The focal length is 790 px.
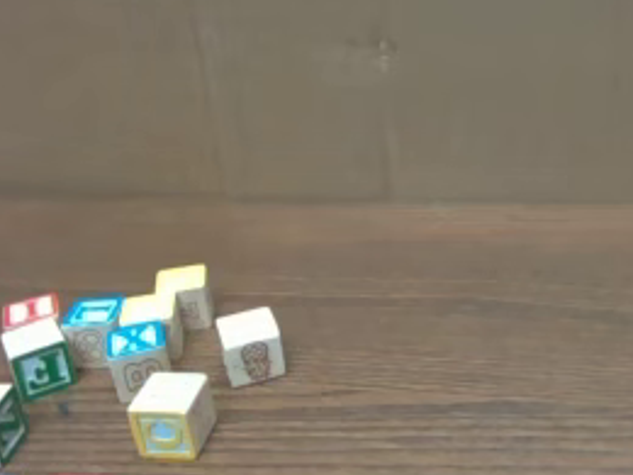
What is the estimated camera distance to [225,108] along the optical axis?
0.673 meters

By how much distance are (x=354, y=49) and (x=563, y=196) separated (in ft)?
0.660

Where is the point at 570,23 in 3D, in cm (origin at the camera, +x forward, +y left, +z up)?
(55.4, -18.5, 15.5)

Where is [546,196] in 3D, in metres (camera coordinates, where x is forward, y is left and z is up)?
(0.615, -0.185, 0.033)

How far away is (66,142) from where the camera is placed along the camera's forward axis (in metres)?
0.742

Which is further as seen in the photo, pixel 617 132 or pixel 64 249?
pixel 64 249

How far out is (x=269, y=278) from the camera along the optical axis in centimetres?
55.8

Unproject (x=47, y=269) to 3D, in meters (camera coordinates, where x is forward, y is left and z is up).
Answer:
(0.615, 0.197, -0.024)

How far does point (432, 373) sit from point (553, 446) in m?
0.086

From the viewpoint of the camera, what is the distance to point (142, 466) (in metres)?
0.396

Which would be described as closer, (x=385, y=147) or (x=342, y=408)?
(x=342, y=408)

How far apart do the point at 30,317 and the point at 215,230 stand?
190 mm

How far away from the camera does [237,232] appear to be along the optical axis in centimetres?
63.4

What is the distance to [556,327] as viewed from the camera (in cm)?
45.6

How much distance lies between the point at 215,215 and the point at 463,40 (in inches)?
9.77

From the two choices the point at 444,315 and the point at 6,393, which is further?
the point at 444,315

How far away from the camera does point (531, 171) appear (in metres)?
0.610

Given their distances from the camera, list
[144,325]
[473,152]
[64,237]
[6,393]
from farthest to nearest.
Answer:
[64,237], [473,152], [144,325], [6,393]

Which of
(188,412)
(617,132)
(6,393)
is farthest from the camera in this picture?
(617,132)

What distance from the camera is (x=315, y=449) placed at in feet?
1.279

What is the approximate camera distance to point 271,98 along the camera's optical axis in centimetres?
65.5

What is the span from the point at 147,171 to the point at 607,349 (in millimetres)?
447

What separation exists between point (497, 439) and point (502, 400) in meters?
0.031
